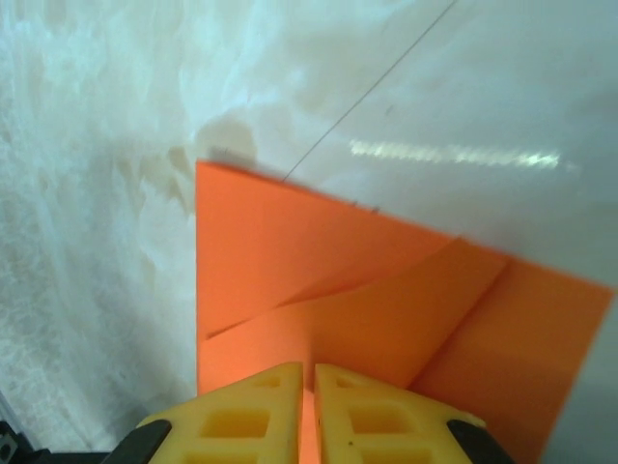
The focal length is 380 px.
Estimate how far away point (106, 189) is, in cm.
15.3
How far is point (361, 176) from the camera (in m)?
0.077
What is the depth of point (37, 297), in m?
0.254
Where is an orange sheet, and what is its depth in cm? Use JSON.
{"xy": [280, 246], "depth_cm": 9.3}
